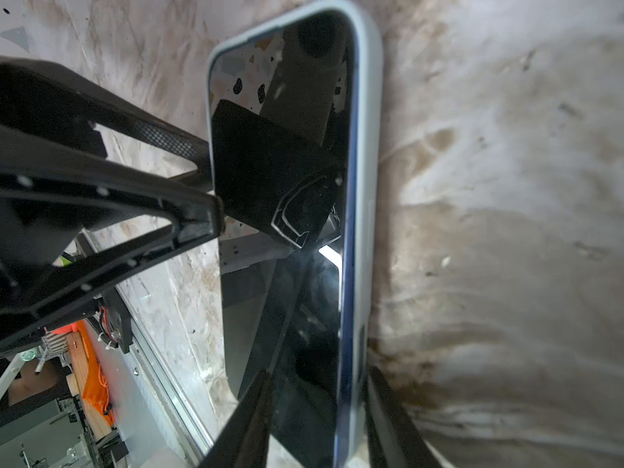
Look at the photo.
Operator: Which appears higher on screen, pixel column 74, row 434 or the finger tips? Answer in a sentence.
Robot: In the picture, the finger tips appear higher than pixel column 74, row 434.
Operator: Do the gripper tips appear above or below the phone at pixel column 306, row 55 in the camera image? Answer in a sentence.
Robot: In the camera image, the gripper tips are below the phone at pixel column 306, row 55.
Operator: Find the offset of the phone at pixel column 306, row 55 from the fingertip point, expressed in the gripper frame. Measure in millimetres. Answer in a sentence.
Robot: Along the gripper's own axes, the phone at pixel column 306, row 55 is offset from the fingertips by 2 mm left, 95 mm up and 24 mm forward.
